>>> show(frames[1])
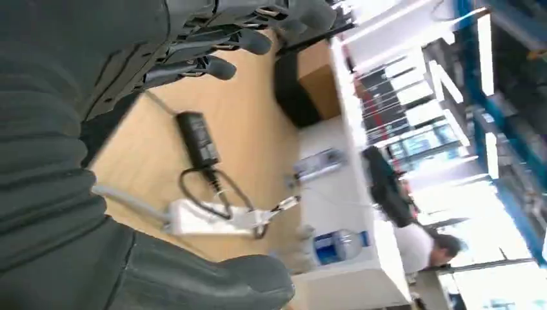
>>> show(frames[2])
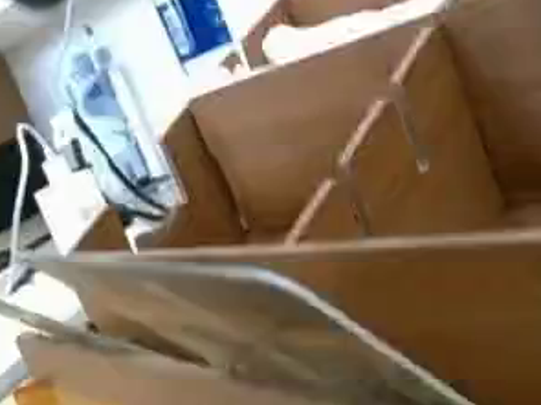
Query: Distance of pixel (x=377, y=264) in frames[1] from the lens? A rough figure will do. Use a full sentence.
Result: The z-distance from the camera to pixel (x=377, y=264) in frames[1] is 50 centimetres.
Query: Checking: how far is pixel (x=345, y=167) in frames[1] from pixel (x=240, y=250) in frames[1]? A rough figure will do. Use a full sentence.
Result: The straight-line distance between pixel (x=345, y=167) in frames[1] and pixel (x=240, y=250) in frames[1] is 52 centimetres.
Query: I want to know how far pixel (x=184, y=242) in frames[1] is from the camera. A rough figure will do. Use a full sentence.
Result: Pixel (x=184, y=242) in frames[1] appears at a camera distance of 42 centimetres.
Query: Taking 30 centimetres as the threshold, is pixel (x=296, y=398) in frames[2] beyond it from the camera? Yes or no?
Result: No.
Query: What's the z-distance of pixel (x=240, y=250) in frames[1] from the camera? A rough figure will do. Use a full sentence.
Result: Measured from the camera, pixel (x=240, y=250) in frames[1] is 55 centimetres away.
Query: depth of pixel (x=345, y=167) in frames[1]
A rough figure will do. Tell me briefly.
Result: The scene depth at pixel (x=345, y=167) in frames[1] is 94 centimetres.
